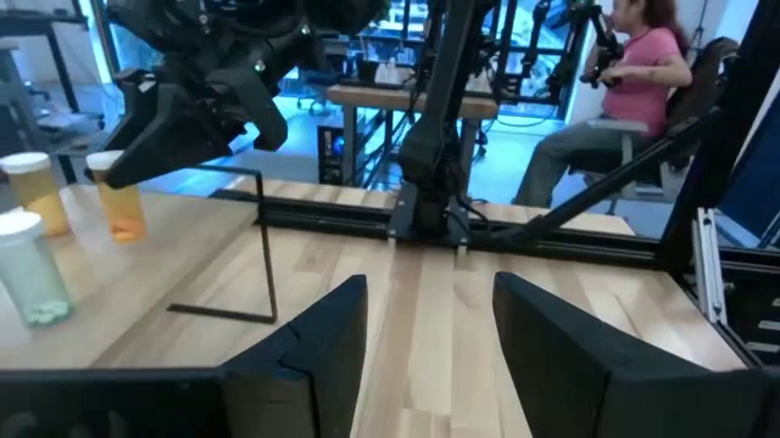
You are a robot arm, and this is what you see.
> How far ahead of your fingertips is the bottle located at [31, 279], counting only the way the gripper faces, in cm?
9.0
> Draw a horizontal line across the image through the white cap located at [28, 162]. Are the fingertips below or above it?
below
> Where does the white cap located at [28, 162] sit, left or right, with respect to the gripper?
left
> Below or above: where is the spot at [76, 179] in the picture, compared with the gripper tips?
above
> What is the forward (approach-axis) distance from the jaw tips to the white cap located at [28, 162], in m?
0.181
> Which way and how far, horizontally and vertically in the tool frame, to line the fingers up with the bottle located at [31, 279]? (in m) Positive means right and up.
[-0.205, -0.045]
